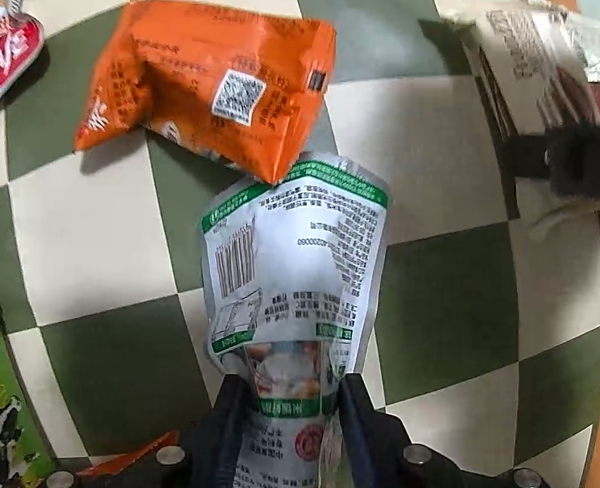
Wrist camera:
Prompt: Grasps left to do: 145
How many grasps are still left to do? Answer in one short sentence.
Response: There are 145 grasps left to do.

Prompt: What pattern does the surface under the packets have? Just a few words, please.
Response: Green and cream checks

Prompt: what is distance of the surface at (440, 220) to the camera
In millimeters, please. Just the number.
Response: 136

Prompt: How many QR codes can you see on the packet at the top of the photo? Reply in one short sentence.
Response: I can see one QR code on it.

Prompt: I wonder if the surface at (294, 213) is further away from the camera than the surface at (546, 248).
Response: no

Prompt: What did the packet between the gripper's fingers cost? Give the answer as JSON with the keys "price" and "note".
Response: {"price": null, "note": "The photo can't show what the packet cost."}

